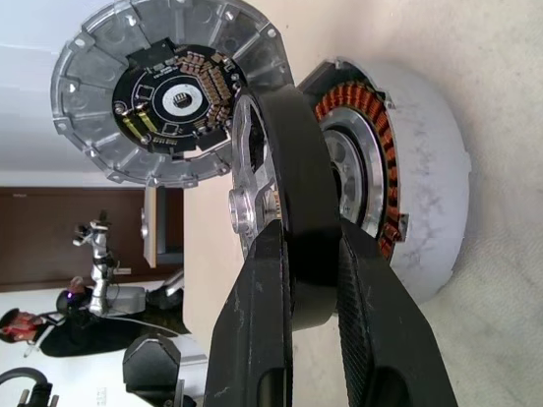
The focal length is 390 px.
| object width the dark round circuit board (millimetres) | 48 |
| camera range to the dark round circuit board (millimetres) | 152 |
